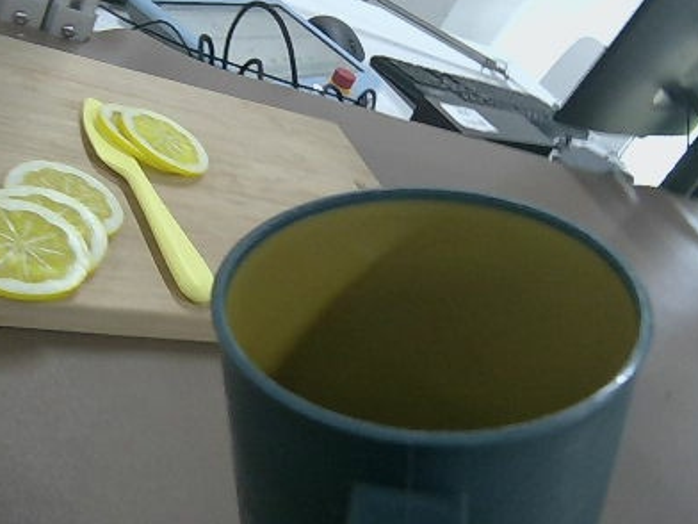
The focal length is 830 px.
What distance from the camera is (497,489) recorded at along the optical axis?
12.8 cm

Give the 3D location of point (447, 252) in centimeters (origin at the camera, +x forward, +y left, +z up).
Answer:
(17.7, -2.1, 0.2)

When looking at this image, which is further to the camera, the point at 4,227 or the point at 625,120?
the point at 625,120

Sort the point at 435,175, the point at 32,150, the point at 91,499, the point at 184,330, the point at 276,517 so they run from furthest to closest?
1. the point at 435,175
2. the point at 32,150
3. the point at 184,330
4. the point at 91,499
5. the point at 276,517

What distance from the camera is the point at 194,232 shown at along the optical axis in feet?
1.440

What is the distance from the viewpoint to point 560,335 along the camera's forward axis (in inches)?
6.62

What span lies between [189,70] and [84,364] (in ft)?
1.103

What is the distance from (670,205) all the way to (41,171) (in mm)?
876

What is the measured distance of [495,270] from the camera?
175 millimetres

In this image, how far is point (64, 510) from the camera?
0.293 m

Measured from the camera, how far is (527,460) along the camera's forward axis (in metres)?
0.127

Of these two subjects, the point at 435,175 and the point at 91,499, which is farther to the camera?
the point at 435,175

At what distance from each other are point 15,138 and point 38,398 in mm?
160

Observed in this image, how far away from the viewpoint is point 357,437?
0.405ft

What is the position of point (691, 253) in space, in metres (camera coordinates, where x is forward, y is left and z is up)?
(0.951, -0.388, 0.009)

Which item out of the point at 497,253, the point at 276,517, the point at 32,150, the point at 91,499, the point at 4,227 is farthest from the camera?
the point at 32,150

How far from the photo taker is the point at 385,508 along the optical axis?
124 mm

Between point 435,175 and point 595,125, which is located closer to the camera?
point 435,175

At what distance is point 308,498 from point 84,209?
0.286m

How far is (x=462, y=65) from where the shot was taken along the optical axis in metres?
1.469

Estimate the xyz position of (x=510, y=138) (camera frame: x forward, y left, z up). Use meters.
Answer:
(1.080, -0.209, 0.161)

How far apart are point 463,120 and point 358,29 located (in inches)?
14.63
